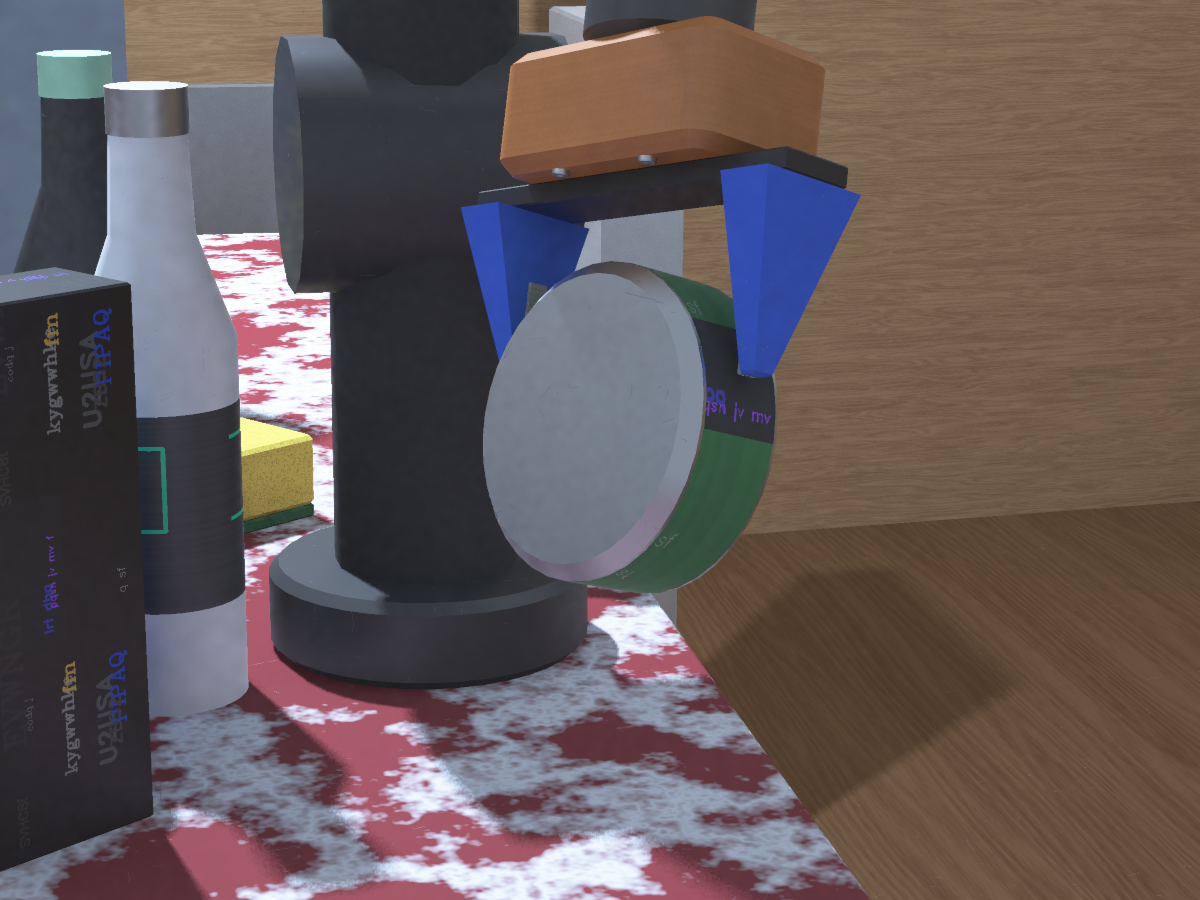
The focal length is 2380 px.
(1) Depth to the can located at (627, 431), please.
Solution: 23.9 in
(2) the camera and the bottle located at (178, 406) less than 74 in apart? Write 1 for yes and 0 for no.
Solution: 1
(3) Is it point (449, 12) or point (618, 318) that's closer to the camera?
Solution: point (618, 318)
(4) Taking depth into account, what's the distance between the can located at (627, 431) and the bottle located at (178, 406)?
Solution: 11.9 in
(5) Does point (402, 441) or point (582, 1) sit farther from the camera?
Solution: point (582, 1)
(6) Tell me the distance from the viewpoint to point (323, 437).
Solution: 51.1 in
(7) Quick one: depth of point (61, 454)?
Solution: 29.3 in
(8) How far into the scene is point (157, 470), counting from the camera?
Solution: 34.1 in
